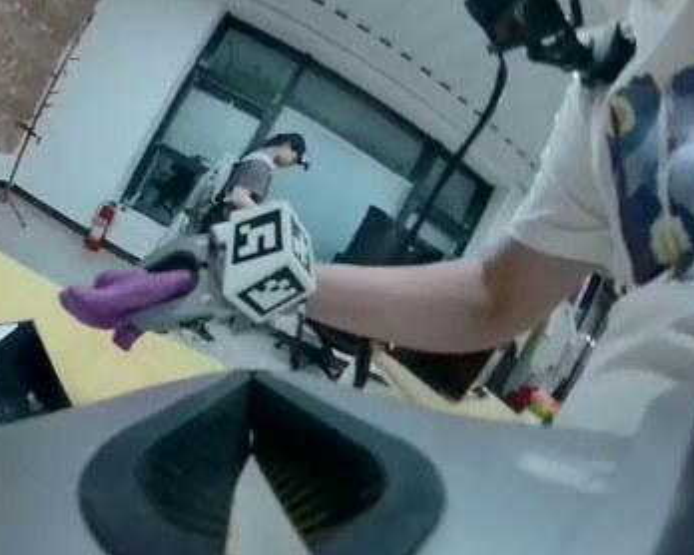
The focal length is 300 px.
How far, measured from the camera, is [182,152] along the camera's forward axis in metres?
2.27

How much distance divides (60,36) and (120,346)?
9.637 ft

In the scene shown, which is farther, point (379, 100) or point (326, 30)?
point (379, 100)

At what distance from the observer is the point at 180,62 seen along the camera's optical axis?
1.83 m

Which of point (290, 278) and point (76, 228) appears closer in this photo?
point (290, 278)

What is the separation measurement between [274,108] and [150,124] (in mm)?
1151

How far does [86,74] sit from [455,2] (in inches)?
115.45

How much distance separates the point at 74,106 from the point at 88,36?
2.213 feet

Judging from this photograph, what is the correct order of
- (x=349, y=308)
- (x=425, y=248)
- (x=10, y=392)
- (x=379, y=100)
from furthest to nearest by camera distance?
(x=379, y=100) > (x=425, y=248) > (x=349, y=308) > (x=10, y=392)

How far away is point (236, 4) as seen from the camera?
1.88m

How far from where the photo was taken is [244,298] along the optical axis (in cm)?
24.3

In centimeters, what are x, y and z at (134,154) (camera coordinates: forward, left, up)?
(190.4, 169.4, 99.7)

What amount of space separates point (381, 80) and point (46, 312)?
2.95 m

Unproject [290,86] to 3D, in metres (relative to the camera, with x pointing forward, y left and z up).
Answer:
(2.474, 0.442, 1.788)

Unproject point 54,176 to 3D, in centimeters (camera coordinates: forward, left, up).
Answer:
(165.2, 241.7, 80.7)

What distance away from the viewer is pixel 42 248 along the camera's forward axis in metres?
1.34

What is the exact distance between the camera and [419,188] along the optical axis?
3.20m

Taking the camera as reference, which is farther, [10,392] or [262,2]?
[262,2]

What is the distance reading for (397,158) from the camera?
308.9 centimetres

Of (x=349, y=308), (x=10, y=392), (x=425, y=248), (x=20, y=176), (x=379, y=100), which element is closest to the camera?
(x=10, y=392)

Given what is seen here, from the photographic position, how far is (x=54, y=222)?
1689 mm

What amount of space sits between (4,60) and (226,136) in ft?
6.39

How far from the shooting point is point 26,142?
1.12m
